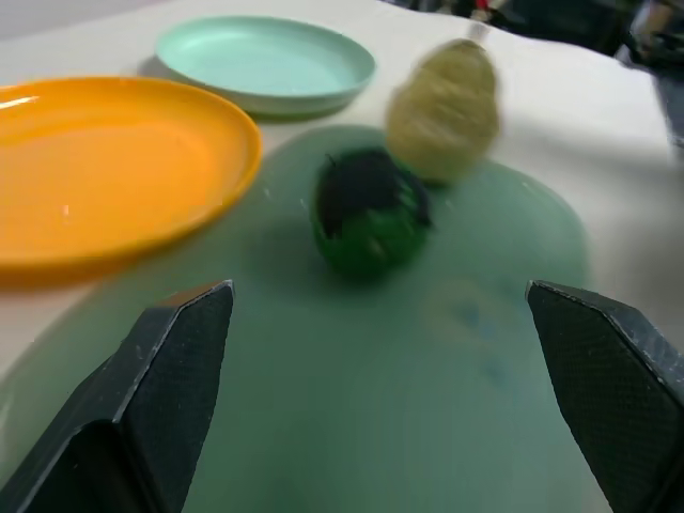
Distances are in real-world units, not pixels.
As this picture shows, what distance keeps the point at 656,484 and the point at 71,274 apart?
22.0 centimetres

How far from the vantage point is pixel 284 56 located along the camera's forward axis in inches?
16.55

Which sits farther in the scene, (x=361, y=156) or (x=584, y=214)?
(x=584, y=214)

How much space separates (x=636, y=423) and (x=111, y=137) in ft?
1.023

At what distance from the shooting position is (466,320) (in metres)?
0.203

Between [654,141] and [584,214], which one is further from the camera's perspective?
[654,141]

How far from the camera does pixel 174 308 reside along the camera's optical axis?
0.074 meters

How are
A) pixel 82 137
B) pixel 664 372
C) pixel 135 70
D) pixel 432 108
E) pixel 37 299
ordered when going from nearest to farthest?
pixel 664 372 → pixel 37 299 → pixel 432 108 → pixel 82 137 → pixel 135 70

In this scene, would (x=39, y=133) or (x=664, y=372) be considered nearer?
(x=664, y=372)

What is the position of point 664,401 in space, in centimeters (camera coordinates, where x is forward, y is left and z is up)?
(5.9, -4.6, -2.1)

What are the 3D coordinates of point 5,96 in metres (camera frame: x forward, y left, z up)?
(0.263, 0.213, 0.102)

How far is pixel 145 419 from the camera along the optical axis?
0.060 m

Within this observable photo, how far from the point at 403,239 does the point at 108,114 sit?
23.9cm

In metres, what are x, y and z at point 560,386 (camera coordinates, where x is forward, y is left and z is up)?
(0.088, -0.046, -0.027)

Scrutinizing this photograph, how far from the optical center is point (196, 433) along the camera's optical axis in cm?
7.7

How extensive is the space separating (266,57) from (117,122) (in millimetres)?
179

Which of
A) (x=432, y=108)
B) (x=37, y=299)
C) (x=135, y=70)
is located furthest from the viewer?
(x=135, y=70)

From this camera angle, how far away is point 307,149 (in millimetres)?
300

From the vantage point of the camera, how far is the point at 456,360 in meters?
0.186

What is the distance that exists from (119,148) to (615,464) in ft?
0.975

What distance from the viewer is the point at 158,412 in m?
0.064

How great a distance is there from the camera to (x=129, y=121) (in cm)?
29.4
